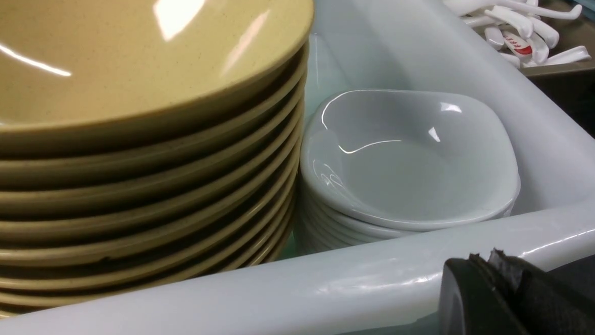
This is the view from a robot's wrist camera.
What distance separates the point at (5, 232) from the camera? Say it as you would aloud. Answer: Sixteen centimetres.
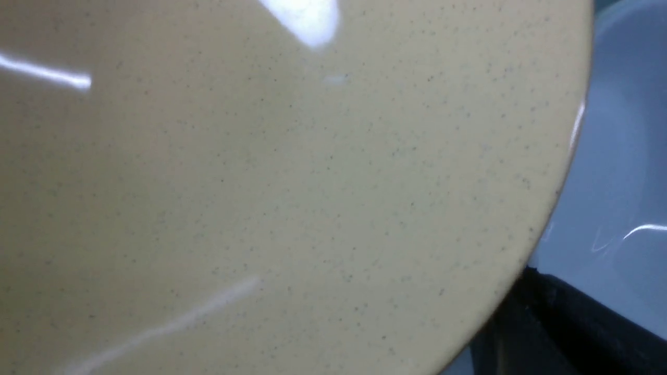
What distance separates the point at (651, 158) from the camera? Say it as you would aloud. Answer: Nineteen centimetres.
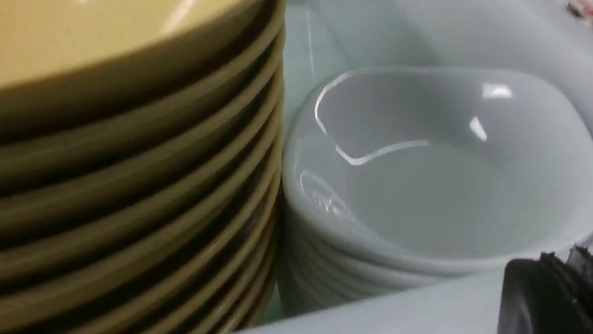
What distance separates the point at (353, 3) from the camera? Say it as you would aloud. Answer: Fifty centimetres.
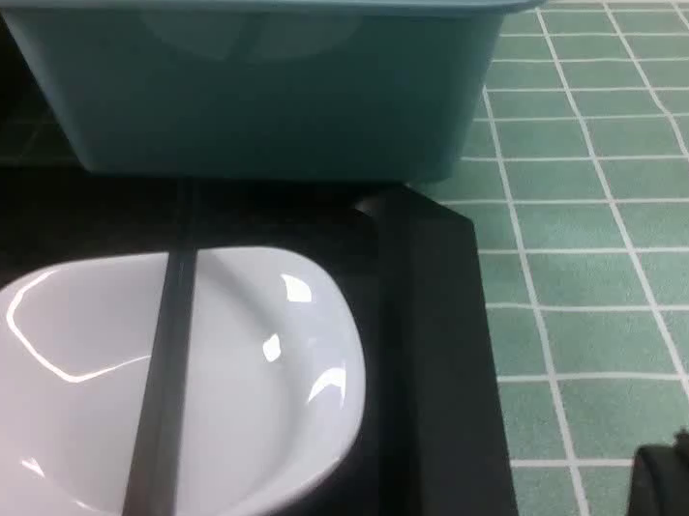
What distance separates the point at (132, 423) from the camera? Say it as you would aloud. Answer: Thirty centimetres.
